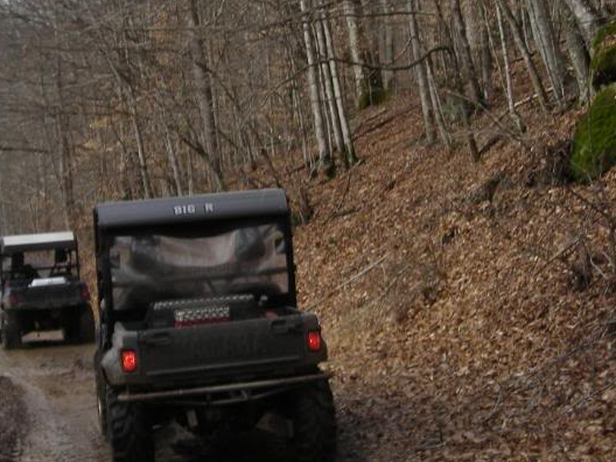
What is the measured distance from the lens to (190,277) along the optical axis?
31.8ft

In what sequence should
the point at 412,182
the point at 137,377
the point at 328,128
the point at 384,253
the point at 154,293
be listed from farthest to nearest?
the point at 328,128, the point at 412,182, the point at 384,253, the point at 154,293, the point at 137,377

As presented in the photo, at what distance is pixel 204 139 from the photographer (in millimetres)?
24458

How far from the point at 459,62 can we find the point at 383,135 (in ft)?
18.4

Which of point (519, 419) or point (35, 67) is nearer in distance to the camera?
point (519, 419)

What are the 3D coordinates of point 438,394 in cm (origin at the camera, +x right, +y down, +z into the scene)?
(119, 149, 1029)

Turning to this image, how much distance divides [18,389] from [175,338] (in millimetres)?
7787

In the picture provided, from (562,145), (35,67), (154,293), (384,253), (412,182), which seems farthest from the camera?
(35,67)

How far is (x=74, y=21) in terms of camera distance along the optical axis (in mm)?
24484

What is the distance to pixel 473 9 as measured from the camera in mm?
25668

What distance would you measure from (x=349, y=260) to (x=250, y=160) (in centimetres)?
861

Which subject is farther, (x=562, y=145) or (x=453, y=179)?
(x=453, y=179)

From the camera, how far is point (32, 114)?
103 ft

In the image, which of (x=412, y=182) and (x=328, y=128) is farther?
(x=328, y=128)

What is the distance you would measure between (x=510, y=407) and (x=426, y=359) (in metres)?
3.03

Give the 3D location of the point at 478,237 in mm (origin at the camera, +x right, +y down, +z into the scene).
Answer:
(2267, 78, 14825)

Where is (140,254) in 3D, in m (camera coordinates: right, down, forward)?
(-1.46, 0.21, 9.65)

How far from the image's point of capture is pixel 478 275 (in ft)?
44.5

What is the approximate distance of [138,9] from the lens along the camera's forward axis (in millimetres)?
16254

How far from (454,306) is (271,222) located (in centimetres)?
410

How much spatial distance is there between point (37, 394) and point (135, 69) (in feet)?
41.8

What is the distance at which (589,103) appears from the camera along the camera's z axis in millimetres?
14524

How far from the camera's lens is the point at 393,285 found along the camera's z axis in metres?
15.0
